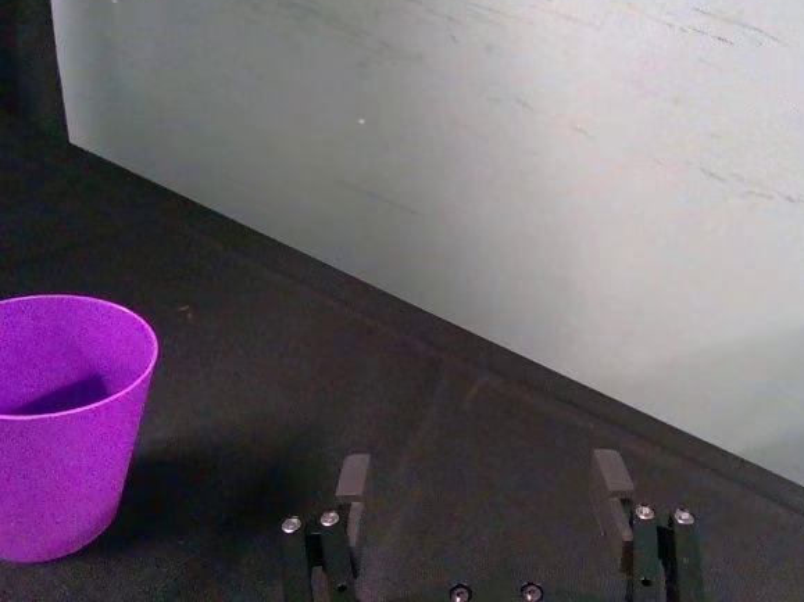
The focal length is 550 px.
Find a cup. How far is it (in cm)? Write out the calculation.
Position in the image: (78, 355)
Opposite edges: (79, 296), (79, 548)
Size in the image = 548 - 296 = 252 px
Real size ≈ 9.7 cm
Depth = focal length × real size / size in the image = 550 × 9.7 / 252 = 21.2 cm
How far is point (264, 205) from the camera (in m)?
0.803
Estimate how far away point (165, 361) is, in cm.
31.7
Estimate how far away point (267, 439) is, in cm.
29.2
